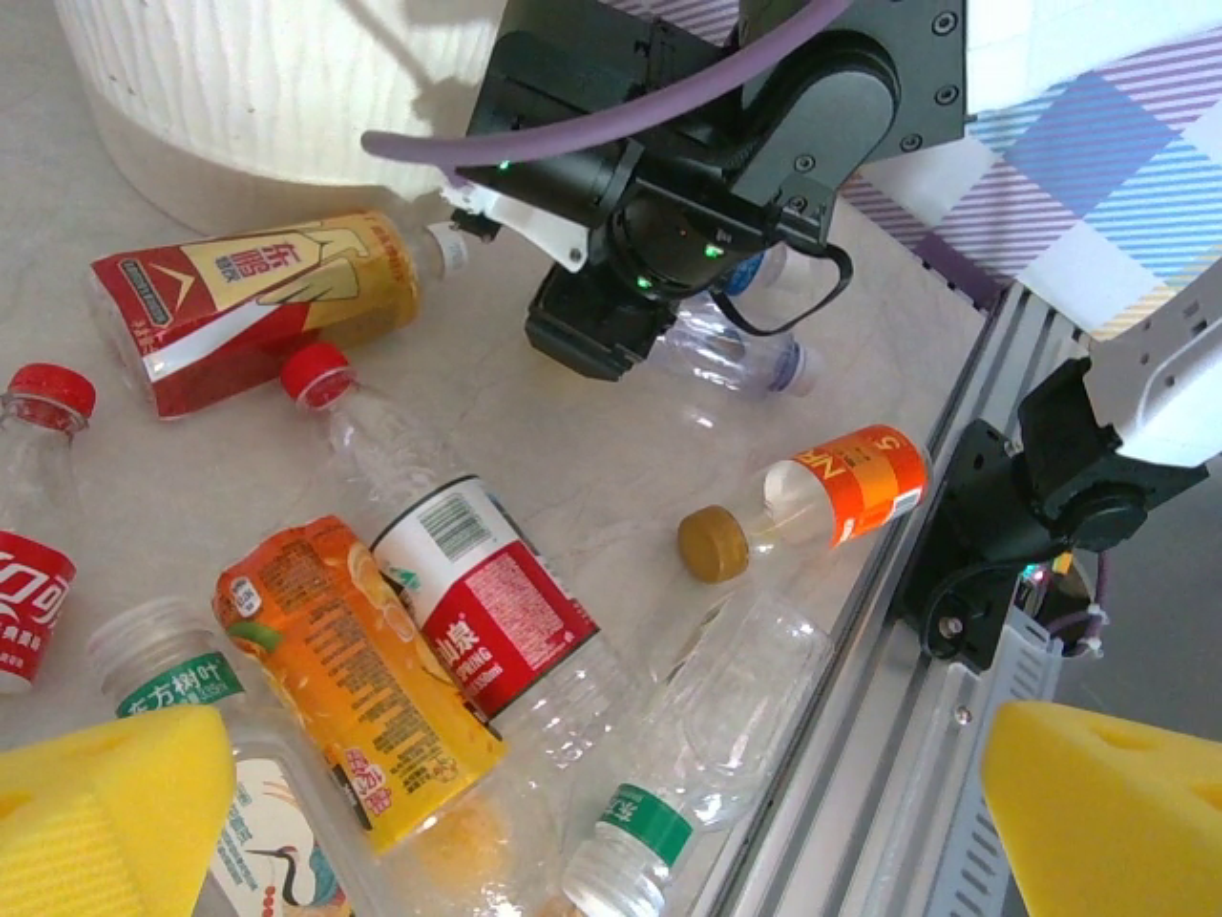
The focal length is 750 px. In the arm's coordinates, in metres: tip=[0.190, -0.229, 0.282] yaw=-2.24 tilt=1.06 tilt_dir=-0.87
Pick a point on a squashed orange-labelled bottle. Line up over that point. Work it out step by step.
Squashed orange-labelled bottle: pixel (344, 669)
Where the gripper would land: (395, 871)
Offset right in the picture ≈ -0.029 m
Offset up in the picture ≈ 0.065 m
Picture right, in the arm's axes = (cos(yaw), sin(yaw)) = (cos(-2.24), sin(-2.24)) = (-0.620, -0.784)
Picture up, in the arm's axes = (-sin(yaw), cos(yaw)) = (0.784, -0.620)
Move = offset right × picture right + offset up × picture up = -0.029 × (-0.620, -0.784) + 0.065 × (0.784, -0.620) = (0.069, -0.018) m
New position = tip + move = (0.190, -0.229) + (0.069, -0.018) = (0.259, -0.247) m
Distance to move = √(0.069² + (-0.018)²) = 0.071 m
Lined up already (within 0.02 m)? 0.071 ≥ 0.02, so no
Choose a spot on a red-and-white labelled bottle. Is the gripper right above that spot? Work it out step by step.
Red-and-white labelled bottle: pixel (487, 593)
Where the gripper would land: (395, 871)
Offset right in the picture ≈ 0.022 m
Offset up in the picture ≈ 0.101 m
Picture right, in the arm's axes = (cos(yaw), sin(yaw)) = (cos(-2.24), sin(-2.24)) = (-0.620, -0.784)
Picture up, in the arm's axes = (-sin(yaw), cos(yaw)) = (0.784, -0.620)
Move = offset right × picture right + offset up × picture up = 0.022 × (-0.620, -0.784) + 0.101 × (0.784, -0.620) = (0.066, -0.080) m
New position = tip + move = (0.190, -0.229) + (0.066, -0.080) = (0.256, -0.309) m
Distance to move = √(0.066² + (-0.080)²) = 0.104 m
Lined up (within 0.02 m)? 0.104 ≥ 0.02, so no
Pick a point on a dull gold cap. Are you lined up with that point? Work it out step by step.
Dull gold cap: pixel (715, 545)
Where the gripper would land: (395, 871)
Offset right in the picture ≈ 0.144 m
Offset up in the picture ≈ 0.155 m
Picture right, in the arm's axes = (cos(yaw), sin(yaw)) = (cos(-2.24), sin(-2.24)) = (-0.620, -0.784)
Picture up, in the arm's axes = (-sin(yaw), cos(yaw)) = (0.784, -0.620)
Move = offset right × picture right + offset up × picture up = 0.144 × (-0.620, -0.784) + 0.155 × (0.784, -0.620) = (0.032, -0.209) m
New position = tip + move = (0.190, -0.229) + (0.032, -0.209) = (0.222, -0.438) m
Distance to move = √(0.032² + (-0.209)²) = 0.211 m
Lined up (within 0.02 m)? 0.211 ≥ 0.02, so no
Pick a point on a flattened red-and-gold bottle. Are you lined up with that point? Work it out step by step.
Flattened red-and-gold bottle: pixel (258, 297)
Where the gripper would land: (395, 871)
Offset right in the picture ≈ -0.095 m
Offset up in the picture ≈ 0.225 m
Picture right, in the arm's axes = (cos(yaw), sin(yaw)) = (cos(-2.24), sin(-2.24)) = (-0.620, -0.784)
Picture up, in the arm's axes = (-sin(yaw), cos(yaw)) = (0.784, -0.620)
Move = offset right × picture right + offset up × picture up = -0.095 × (-0.620, -0.784) + 0.225 × (0.784, -0.620) = (0.235, -0.065) m
New position = tip + move = (0.190, -0.229) + (0.235, -0.065) = (0.425, -0.294) m
Distance to move = √(0.235² + (-0.065)²) = 0.244 m
Lined up (within 0.02 m)? 0.244 ≥ 0.02, so no
